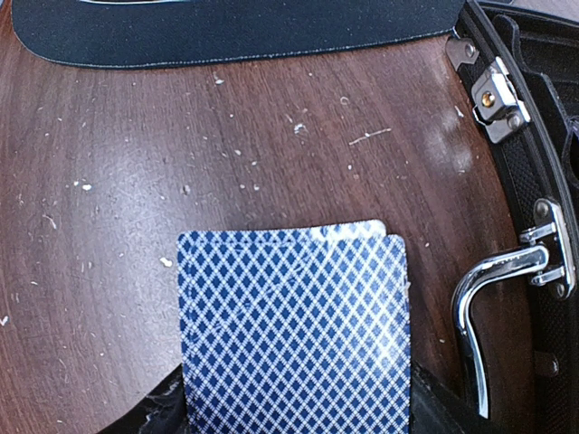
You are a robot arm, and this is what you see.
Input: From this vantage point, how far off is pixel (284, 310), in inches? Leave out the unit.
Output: 3
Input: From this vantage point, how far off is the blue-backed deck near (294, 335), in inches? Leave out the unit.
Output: 3
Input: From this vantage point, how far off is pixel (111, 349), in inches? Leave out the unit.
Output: 4
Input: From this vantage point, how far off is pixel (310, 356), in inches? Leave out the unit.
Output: 3
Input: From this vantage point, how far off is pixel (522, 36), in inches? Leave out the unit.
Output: 4
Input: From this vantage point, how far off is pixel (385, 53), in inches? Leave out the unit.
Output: 5
